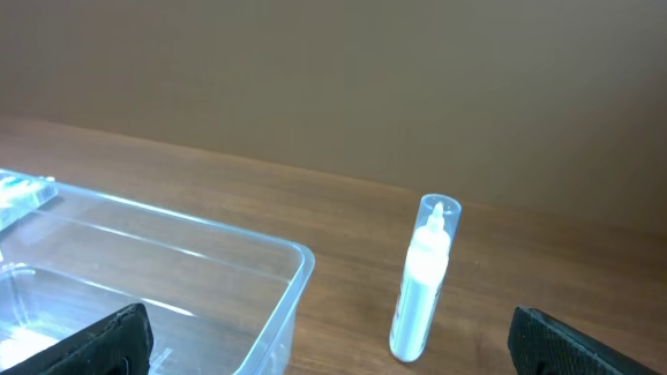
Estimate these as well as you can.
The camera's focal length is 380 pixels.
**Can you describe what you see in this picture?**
A clear plastic bin and a slim white bottle with a pointed tip and a clear cover stand on a brown wooden surface in front of a plain brownish wall, with dark gripper fingers at the lower edges.

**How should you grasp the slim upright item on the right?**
Gently, around the middle, keeping it upright.

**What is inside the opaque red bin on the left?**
The bin on the left isn't opaque red; it's clear, colourless plastic.

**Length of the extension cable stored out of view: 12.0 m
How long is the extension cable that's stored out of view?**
12.0 m

**Estimate depth: the plain dull-brown wall at (344, 50). In millimeters, please. Leave out the unit.**
545

